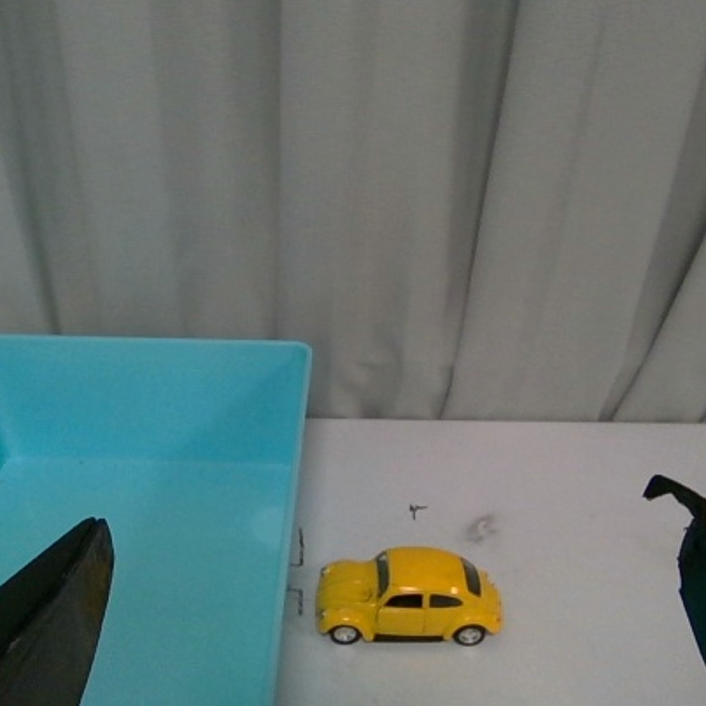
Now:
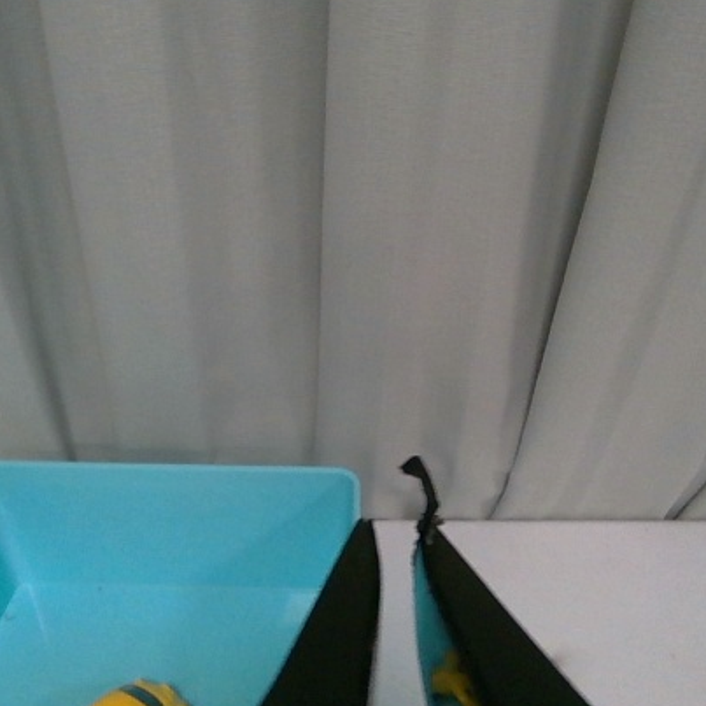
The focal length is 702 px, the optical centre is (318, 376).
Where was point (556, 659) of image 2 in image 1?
[488, 517]
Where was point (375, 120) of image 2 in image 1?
[320, 15]
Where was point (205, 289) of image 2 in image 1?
[179, 177]
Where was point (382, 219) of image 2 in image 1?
[329, 109]
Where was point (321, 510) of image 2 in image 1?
[279, 381]
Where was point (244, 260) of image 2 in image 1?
[212, 149]
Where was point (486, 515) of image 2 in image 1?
[436, 413]
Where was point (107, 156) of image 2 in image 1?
[95, 48]
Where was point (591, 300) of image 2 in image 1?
[512, 187]
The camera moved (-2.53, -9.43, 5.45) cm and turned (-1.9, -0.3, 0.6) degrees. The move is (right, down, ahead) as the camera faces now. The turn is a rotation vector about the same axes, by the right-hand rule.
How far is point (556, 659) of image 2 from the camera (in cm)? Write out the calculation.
Match in image 1: (488, 517)
Lens distortion: small
Corrected for the turn = (488, 517) rotated by (1.9, 0.3, -0.6) degrees = (492, 491)
Disparity in y = 491 − 659 = -168 px
Pixels from centre = 491 − 376 = 115 px
Depth = (focal length × move down − pixels from centre × move ahead) / disparity = (702 × (-9.43) − 115 × 5.45) / (-168) = (-6619.86 − 626.75) / (-168) = -7246.61 / (-168) = 43.1 cm
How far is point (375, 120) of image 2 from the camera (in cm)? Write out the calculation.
Match in image 1: (320, 15)
Lens distortion: small
Corrected for the turn = (320, 15) rotated by (1.9, 0.3, -0.6) degrees = (320, -15)
Disparity in y = -15 − 120 = -135 px
Pixels from centre = -15 − 376 = -391 px
Depth = (focal length × move down − pixels from centre × move ahead) / disparity = (702 × (-9.43) − (-391) × 5.45) / (-135) = (-6619.86 − (-2130.95)) / (-135) = -4488.91 / (-135) = 33.3 cm
